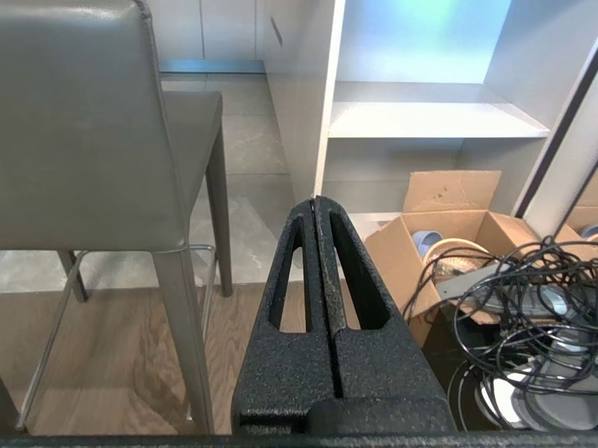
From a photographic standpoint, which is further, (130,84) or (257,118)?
(257,118)

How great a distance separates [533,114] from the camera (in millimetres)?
1070

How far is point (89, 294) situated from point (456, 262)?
3.294ft

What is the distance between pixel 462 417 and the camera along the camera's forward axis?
0.668 meters

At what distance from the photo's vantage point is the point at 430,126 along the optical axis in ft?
3.192

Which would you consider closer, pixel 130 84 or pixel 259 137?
pixel 130 84

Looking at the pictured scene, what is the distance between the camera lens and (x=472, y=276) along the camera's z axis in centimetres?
93.5

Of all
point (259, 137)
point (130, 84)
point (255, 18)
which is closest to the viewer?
point (130, 84)

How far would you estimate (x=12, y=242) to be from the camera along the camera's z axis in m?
0.441

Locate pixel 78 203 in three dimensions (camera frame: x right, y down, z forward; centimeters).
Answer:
(-23.5, -2.2, 41.8)

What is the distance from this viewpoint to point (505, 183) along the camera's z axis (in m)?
1.195

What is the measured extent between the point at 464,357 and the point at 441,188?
0.493 metres

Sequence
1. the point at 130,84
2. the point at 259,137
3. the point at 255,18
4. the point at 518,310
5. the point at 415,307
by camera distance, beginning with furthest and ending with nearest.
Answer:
1. the point at 255,18
2. the point at 259,137
3. the point at 415,307
4. the point at 518,310
5. the point at 130,84

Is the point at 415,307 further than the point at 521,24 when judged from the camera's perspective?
No

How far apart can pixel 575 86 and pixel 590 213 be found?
18.57 inches

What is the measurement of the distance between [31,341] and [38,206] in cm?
73.8

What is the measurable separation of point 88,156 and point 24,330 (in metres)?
0.846

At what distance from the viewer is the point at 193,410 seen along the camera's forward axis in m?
0.693

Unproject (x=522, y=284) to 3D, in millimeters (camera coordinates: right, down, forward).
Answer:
(415, 113, 756)

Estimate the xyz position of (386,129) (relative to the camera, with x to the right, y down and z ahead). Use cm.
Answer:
(20.4, -22.1, 94.1)

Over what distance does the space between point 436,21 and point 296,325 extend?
36.46 inches

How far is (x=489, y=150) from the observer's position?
4.107 ft

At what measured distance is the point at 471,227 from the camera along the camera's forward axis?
1163mm
